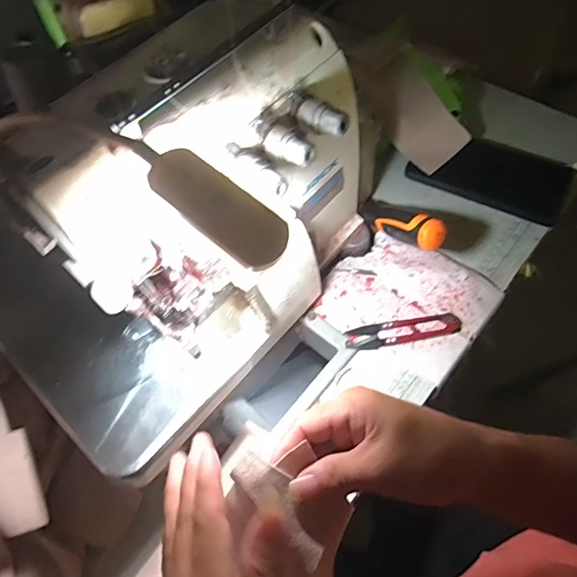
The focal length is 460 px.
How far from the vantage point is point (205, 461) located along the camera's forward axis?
0.247 meters

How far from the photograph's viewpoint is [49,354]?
33.0 cm

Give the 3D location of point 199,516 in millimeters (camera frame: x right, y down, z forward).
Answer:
(-43, 111, 226)

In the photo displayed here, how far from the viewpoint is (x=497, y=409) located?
1135 mm

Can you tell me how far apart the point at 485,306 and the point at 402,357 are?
0.316 feet

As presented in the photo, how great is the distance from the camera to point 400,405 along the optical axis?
25.4 centimetres

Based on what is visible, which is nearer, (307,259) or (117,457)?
(117,457)

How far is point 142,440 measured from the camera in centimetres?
29.5

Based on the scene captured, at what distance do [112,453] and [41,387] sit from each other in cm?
7.5

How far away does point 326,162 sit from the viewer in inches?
14.73

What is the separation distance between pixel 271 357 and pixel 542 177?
1.164ft

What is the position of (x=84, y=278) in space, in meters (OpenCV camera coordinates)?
(-0.113, -0.005, 0.256)

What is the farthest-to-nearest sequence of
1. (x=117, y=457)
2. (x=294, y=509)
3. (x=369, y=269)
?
(x=369, y=269) → (x=117, y=457) → (x=294, y=509)

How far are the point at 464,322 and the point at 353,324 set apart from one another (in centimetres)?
10.4

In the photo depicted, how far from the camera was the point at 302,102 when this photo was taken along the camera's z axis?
310 millimetres

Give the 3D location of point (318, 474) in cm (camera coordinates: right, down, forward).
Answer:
(1.7, 10.1, 25.1)

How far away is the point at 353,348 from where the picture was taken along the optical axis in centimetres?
42.6

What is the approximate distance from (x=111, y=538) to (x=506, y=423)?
3.140ft

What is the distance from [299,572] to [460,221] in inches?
14.45

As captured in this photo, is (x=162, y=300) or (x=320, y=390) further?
(x=320, y=390)

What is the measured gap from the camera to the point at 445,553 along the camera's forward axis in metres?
0.467

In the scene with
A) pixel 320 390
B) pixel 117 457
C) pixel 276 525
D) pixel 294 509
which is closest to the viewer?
pixel 276 525

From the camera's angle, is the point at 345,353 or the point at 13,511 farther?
the point at 345,353
